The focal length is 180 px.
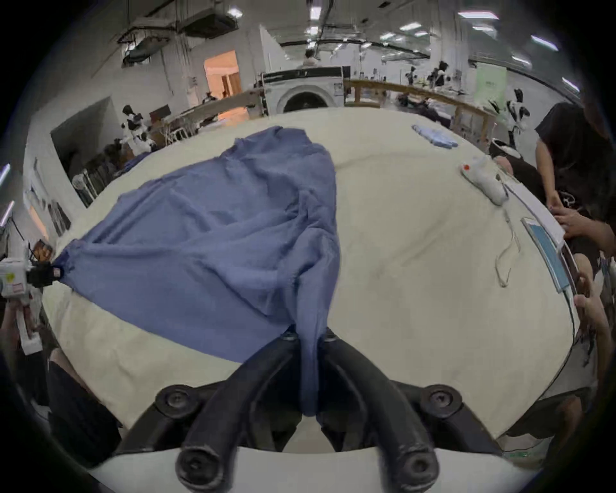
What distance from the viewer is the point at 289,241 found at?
21.5 centimetres

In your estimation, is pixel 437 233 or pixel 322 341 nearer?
pixel 322 341

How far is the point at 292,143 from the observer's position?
335 millimetres

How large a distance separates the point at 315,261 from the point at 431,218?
6.05 inches

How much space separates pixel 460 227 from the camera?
0.584 feet

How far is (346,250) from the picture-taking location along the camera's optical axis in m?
0.175

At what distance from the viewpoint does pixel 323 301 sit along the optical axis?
161 mm

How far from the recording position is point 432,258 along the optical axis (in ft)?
0.516

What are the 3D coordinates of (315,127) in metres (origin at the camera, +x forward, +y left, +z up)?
(0.476, -0.023, 0.358)

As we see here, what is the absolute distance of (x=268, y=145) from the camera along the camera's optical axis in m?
0.335

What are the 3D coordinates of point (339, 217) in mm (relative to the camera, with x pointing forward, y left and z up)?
(205, -37, 34)

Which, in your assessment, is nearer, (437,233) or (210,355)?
(210,355)

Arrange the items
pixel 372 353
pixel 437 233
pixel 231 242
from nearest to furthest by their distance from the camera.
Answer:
pixel 372 353 → pixel 437 233 → pixel 231 242

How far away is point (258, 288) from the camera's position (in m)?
0.186

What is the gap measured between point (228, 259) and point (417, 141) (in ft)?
1.705

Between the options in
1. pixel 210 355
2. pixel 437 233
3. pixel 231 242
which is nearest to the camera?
pixel 210 355

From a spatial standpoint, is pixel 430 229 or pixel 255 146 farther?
pixel 255 146

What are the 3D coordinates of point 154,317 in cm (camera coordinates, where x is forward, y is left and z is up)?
(17.2, 20.1, -9.3)

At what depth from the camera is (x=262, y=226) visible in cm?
22.4

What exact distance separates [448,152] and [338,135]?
0.297 meters

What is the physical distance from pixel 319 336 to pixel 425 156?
1.343 ft

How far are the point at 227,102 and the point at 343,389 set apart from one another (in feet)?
5.770

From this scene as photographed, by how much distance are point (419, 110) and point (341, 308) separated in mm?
4566
